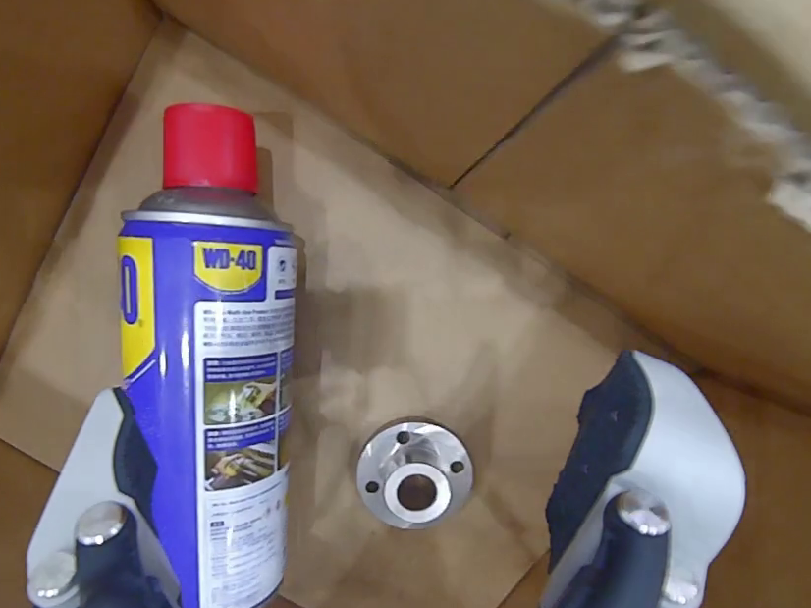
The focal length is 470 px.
camera range to the can seen at (x=208, y=267) ... 15 centimeters
the small metal flange seen at (x=413, y=476) depth estimate ... 22 centimeters
the small metal flange seen at (x=413, y=476) physical width ... 6 centimeters
